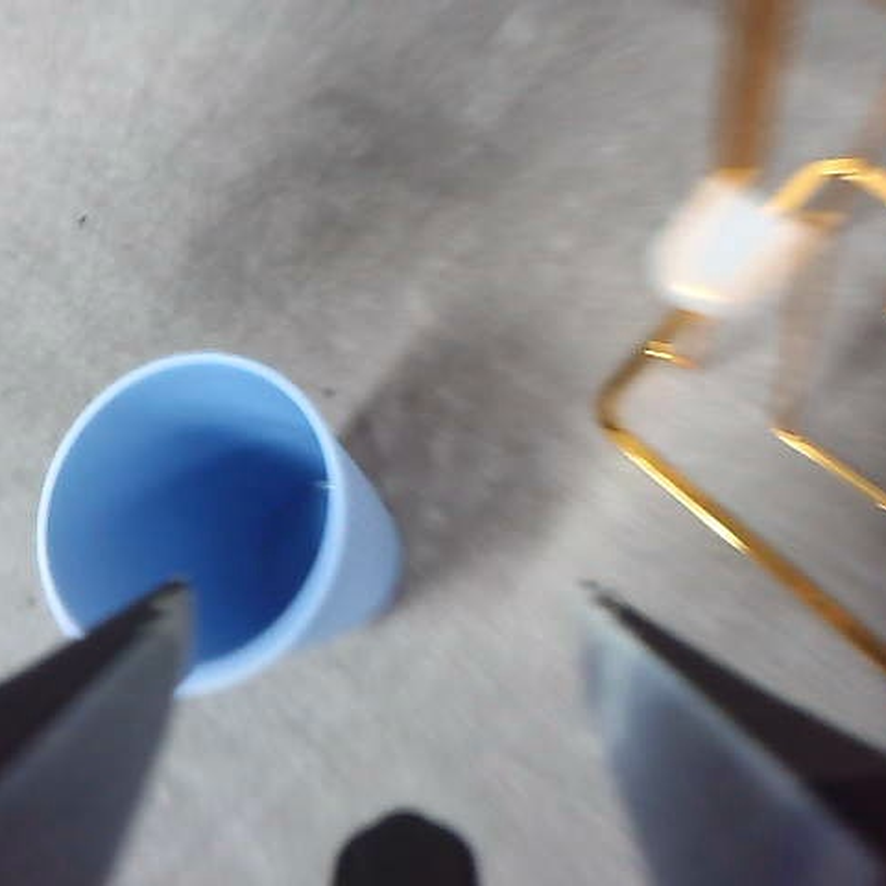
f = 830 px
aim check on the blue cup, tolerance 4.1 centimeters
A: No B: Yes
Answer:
A
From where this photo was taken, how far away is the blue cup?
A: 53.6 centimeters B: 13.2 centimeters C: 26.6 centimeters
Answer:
C
